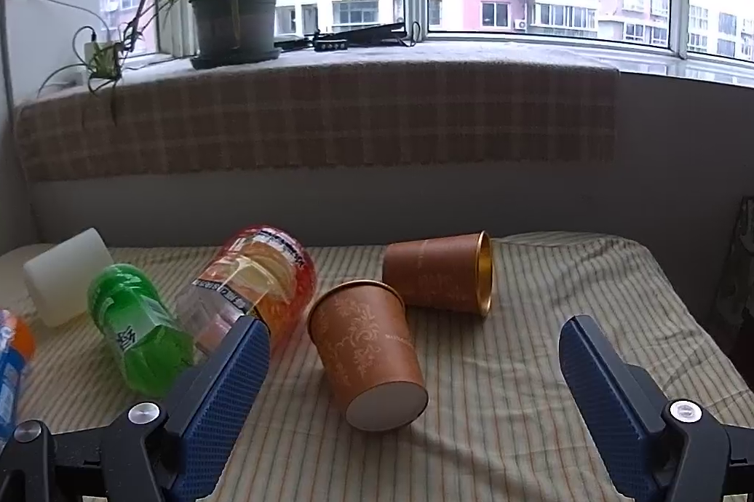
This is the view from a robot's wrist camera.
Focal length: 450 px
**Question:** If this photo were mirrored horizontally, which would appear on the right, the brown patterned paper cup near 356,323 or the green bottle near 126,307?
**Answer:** The green bottle.

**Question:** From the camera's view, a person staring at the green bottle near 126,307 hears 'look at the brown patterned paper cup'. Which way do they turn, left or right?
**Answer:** Right.

